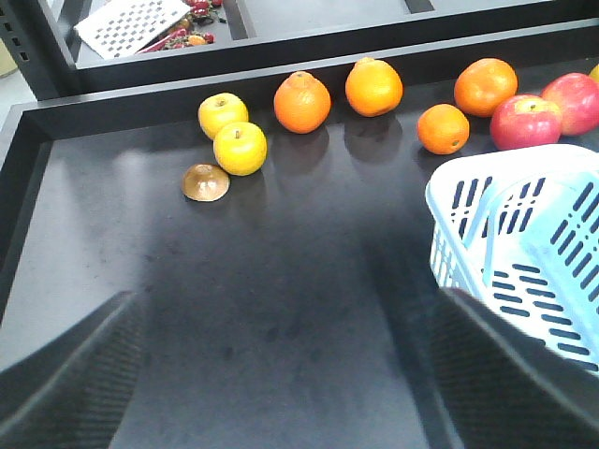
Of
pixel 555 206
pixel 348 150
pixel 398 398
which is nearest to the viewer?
pixel 398 398

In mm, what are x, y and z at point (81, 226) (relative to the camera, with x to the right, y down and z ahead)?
(-298, 30, 669)

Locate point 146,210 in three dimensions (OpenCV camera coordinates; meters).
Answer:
(-0.210, 0.008, 0.682)

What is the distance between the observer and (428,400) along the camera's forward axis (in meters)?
0.483

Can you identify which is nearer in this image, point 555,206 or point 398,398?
point 398,398

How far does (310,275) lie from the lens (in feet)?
1.938

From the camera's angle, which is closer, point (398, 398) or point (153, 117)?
point (398, 398)

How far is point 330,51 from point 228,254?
18.35 inches

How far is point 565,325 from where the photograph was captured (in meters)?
0.524

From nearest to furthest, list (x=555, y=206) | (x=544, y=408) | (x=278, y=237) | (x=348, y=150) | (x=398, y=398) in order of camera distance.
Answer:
(x=544, y=408)
(x=398, y=398)
(x=555, y=206)
(x=278, y=237)
(x=348, y=150)

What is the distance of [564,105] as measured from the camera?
67.1 cm

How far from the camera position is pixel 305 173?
0.713m

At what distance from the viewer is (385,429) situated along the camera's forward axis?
1.533 feet

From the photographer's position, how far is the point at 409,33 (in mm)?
875

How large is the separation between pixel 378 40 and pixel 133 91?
45.6 centimetres

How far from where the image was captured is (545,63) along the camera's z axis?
855 millimetres

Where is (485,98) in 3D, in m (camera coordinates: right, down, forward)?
(0.303, -0.166, 0.719)

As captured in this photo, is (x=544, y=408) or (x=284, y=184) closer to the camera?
(x=544, y=408)

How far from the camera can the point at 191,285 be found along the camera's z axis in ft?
1.941

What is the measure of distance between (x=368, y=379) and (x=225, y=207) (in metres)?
0.312

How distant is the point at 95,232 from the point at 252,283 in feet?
0.808

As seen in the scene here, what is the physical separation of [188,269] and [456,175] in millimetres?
350

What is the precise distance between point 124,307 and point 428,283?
51.6 cm
